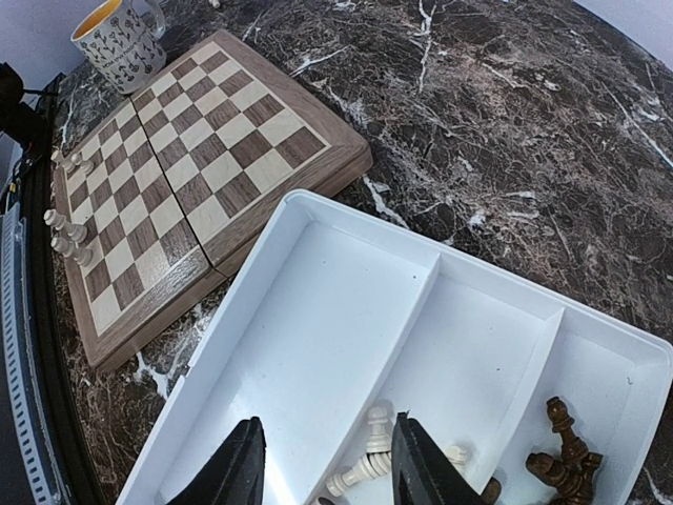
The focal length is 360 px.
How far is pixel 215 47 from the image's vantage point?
35.9 cm

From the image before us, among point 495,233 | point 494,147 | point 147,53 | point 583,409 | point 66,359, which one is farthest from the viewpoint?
point 147,53

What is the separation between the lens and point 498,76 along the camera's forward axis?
27.8cm

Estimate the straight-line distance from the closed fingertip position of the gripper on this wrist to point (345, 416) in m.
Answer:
0.125

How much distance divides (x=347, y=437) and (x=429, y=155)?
0.207 m

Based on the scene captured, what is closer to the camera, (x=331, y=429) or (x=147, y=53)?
(x=331, y=429)

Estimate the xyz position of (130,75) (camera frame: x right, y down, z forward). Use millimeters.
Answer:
(-254, -231, 382)

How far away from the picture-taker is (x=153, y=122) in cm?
33.1

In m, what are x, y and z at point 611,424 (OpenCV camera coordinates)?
(0.181, 0.109, 0.161)

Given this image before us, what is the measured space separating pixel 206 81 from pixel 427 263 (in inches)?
11.33

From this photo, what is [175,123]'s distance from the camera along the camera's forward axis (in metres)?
0.319

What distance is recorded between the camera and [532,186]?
0.234m

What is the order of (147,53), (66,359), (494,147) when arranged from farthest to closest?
(147,53) > (66,359) > (494,147)

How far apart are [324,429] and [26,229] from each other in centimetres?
46.8

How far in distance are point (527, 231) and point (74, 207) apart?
1.391 ft

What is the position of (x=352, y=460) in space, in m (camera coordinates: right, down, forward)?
(0.016, 0.125, 0.194)

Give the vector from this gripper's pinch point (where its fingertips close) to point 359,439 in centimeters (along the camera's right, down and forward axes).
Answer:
(1.9, 6.1, 10.6)

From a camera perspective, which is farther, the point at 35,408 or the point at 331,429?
the point at 35,408

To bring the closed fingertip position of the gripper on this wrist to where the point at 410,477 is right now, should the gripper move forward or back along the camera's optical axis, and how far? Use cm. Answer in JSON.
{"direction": "back", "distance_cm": 1.7}

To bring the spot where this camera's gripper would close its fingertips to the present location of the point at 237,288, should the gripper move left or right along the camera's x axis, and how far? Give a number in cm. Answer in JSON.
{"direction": "left", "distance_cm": 5.5}

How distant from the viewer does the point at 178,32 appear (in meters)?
0.457

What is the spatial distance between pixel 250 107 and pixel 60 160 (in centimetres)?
24.3

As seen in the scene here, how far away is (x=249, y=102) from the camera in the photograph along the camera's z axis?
30.1 centimetres

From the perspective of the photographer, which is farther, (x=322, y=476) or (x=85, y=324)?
(x=85, y=324)

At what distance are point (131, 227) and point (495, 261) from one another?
28.9cm

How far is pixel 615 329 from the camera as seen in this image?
6.03 inches

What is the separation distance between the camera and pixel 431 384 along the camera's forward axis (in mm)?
202
